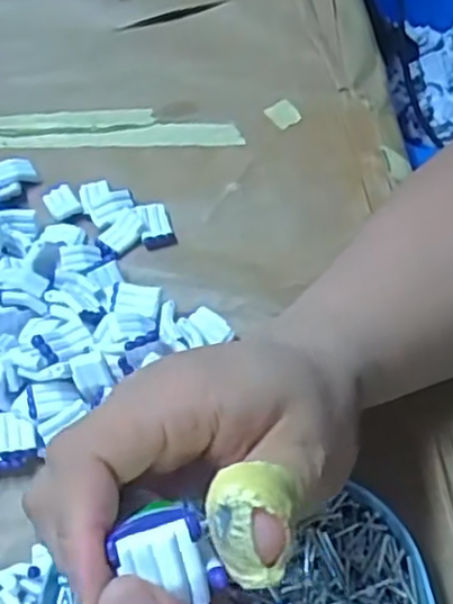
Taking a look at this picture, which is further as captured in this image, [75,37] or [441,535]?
[75,37]

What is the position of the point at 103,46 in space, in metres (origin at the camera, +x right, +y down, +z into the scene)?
(-0.083, -0.171, 0.517)

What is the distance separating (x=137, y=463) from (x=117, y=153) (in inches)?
11.41

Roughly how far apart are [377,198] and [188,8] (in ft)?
0.68

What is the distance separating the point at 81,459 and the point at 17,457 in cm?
15.0

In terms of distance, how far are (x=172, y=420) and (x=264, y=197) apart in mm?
240

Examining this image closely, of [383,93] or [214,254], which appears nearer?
[214,254]

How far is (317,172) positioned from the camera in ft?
1.45

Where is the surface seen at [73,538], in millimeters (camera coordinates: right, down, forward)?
(-39, 61, 192)

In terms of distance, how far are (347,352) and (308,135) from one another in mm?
219

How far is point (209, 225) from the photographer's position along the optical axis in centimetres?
42.1

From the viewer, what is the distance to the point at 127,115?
47.4 centimetres

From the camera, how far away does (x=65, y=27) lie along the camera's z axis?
519 millimetres

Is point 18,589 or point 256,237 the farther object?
point 256,237

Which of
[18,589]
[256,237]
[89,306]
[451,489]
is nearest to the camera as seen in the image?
[18,589]

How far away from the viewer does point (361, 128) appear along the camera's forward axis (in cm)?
46.0

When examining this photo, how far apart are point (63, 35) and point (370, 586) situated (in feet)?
1.32

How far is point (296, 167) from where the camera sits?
0.44 m

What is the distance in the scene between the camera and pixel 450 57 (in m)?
0.85

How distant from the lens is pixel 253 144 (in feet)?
1.48

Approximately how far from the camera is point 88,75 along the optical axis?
504 mm

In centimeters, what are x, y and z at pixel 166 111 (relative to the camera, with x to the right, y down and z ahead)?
(-3.7, -11.7, 47.3)

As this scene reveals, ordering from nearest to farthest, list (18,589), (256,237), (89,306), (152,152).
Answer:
1. (18,589)
2. (89,306)
3. (256,237)
4. (152,152)
